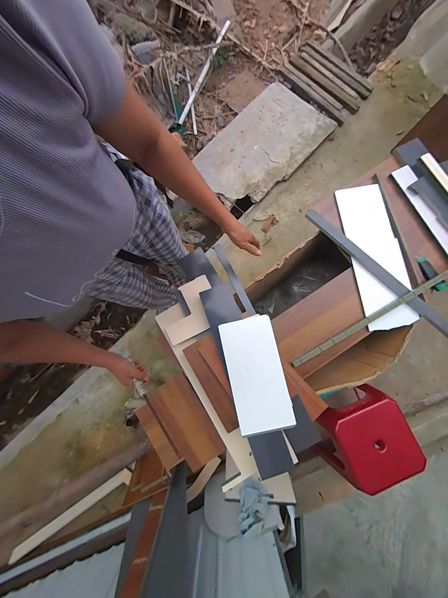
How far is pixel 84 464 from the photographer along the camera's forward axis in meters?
1.156

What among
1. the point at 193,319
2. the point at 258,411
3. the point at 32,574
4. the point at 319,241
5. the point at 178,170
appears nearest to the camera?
the point at 178,170

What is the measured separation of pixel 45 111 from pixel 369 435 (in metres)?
1.073

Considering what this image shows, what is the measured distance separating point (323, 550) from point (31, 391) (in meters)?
2.161

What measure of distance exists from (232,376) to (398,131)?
7.257 feet

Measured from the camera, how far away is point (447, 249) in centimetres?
70.3

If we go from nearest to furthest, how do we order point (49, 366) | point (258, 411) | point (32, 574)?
1. point (258, 411)
2. point (32, 574)
3. point (49, 366)

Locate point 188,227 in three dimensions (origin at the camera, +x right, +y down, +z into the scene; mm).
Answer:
(-284, -569, 1640)

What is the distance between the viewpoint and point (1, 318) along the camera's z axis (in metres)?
0.240

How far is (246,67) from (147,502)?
2.939 meters

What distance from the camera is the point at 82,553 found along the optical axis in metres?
1.085

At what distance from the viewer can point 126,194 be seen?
260 millimetres

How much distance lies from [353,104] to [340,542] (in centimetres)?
297.7

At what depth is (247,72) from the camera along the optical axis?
65.65 inches

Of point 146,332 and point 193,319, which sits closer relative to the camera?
point 193,319

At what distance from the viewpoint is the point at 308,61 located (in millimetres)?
1660

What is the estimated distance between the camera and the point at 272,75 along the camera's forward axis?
1671mm

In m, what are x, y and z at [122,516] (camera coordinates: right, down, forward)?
(-0.550, 1.173, 1.109)

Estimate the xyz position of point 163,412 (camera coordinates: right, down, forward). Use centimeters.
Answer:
(-19.8, 37.1, 66.9)

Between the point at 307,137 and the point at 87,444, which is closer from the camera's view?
the point at 87,444

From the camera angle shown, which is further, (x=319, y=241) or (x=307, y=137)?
(x=307, y=137)

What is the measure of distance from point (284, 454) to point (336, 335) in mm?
373

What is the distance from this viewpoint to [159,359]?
1.229 metres
